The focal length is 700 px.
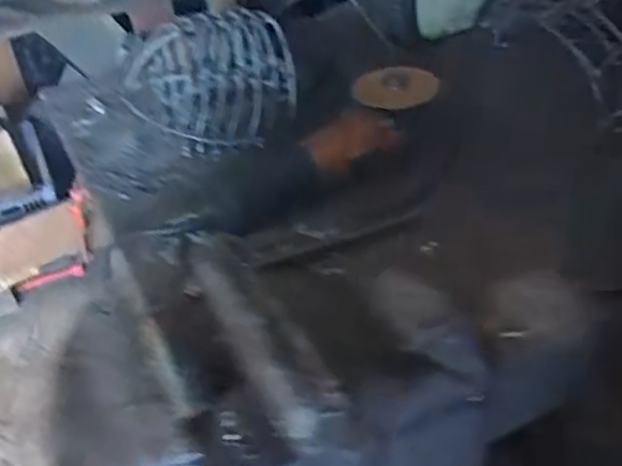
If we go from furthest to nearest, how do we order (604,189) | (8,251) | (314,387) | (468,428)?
1. (8,251)
2. (604,189)
3. (468,428)
4. (314,387)

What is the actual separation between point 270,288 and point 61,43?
1.872 m

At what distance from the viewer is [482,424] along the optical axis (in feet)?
1.288

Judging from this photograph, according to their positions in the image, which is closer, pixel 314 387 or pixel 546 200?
pixel 314 387

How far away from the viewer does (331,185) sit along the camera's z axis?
0.775m

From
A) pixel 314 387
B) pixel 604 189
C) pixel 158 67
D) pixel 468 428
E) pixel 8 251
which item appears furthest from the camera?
pixel 8 251

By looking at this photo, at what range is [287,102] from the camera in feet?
2.654

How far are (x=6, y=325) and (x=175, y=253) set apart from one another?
134.1cm

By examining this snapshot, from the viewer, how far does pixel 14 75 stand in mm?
2413

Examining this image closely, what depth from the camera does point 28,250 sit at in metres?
1.798

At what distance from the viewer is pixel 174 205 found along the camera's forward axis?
0.776 metres

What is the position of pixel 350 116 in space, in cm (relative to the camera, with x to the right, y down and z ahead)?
(4.3, -12.7, 76.3)

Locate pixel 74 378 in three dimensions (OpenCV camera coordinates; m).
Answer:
(-0.109, 0.067, 0.321)

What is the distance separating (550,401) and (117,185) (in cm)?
54.3

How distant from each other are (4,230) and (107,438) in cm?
162.6

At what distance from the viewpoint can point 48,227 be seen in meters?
1.812

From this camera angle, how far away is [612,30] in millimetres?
803

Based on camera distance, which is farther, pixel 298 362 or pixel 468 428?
pixel 468 428

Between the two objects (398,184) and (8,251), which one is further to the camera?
(8,251)

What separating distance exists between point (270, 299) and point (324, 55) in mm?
685

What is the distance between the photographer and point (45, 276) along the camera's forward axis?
1.862 meters

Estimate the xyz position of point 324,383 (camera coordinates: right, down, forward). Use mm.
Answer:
(6, 65, 299)
